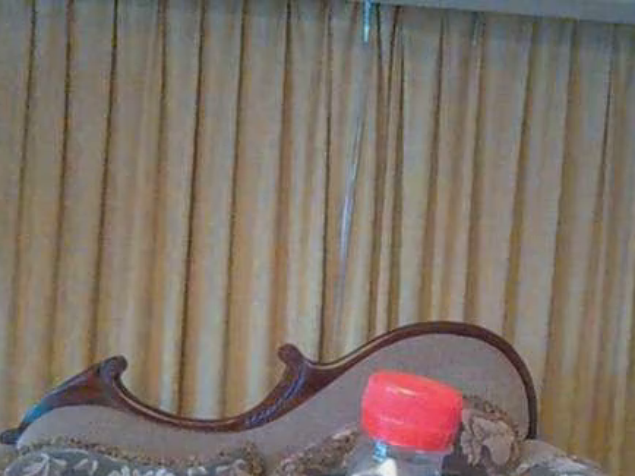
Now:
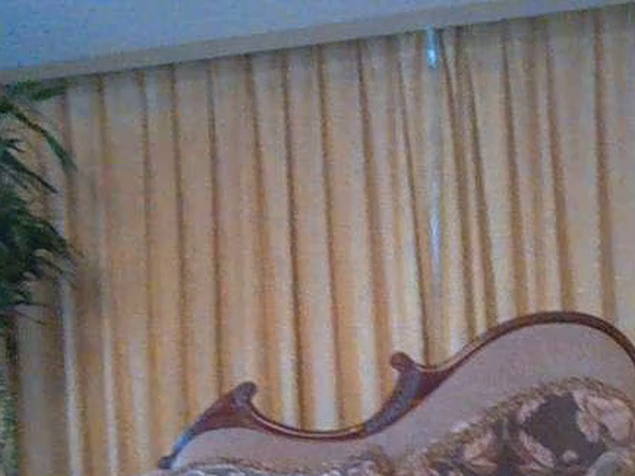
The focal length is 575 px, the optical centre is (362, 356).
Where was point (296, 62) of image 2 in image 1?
[218, 6]
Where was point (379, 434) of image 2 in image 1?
[257, 429]
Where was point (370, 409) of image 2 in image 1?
[252, 401]
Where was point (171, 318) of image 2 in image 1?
[42, 271]
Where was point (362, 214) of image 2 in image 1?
[270, 188]
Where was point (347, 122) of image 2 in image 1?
[267, 85]
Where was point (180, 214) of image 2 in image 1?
[65, 155]
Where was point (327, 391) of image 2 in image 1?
[210, 373]
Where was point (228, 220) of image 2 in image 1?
[121, 171]
